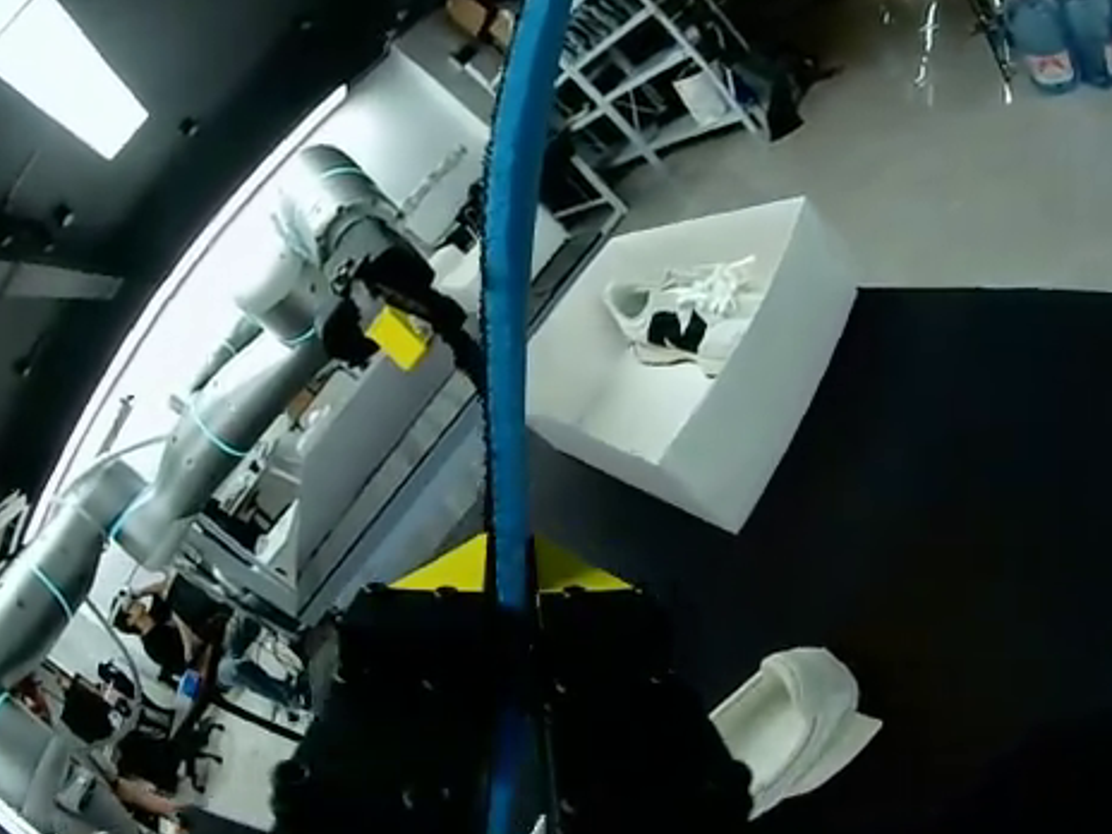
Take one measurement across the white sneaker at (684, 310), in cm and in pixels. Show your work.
Actual span ≈ 11.8 cm
Edge pixels: (678, 268), (692, 360)
Span in the image = sqrt((692 - 678)^2 + (360 - 268)^2) = 93 px
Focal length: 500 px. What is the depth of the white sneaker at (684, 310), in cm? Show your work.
Depth = focal length * actual span / span in the image = 500 * 11.8 / 93 = 63.4 cm
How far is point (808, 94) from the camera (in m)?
2.519
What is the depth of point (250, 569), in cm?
179.5
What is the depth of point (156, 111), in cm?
290.8
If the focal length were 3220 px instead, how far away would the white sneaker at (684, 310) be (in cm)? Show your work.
Depth = focal length * actual span / span in the image = 3220 * 11.8 / 93 = 408.6 cm
